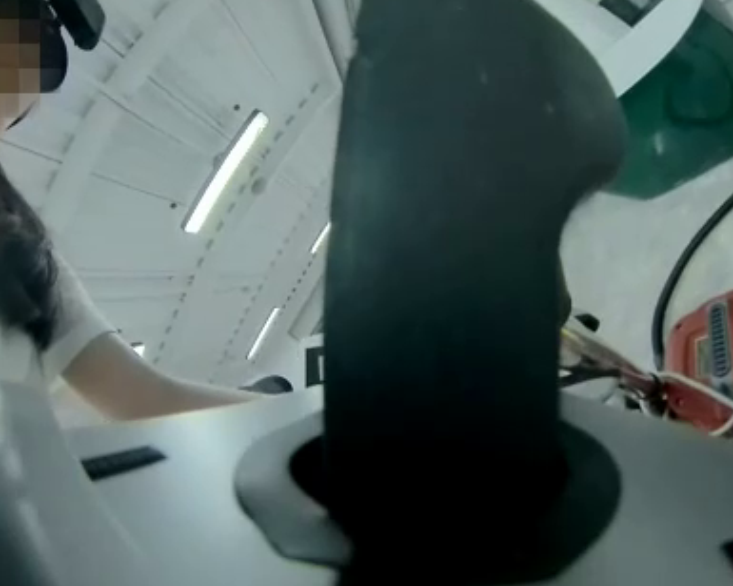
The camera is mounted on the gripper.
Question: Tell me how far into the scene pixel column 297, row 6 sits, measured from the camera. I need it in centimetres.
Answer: 171.9 cm

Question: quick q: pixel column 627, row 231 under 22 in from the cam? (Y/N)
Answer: N

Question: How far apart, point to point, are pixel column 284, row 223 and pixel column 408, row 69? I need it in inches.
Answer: 181.1 in

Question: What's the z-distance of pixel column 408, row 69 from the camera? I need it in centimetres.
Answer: 4.9 cm

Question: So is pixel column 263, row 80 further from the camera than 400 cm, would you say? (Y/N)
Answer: N

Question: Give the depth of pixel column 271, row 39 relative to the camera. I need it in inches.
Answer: 72.4 in

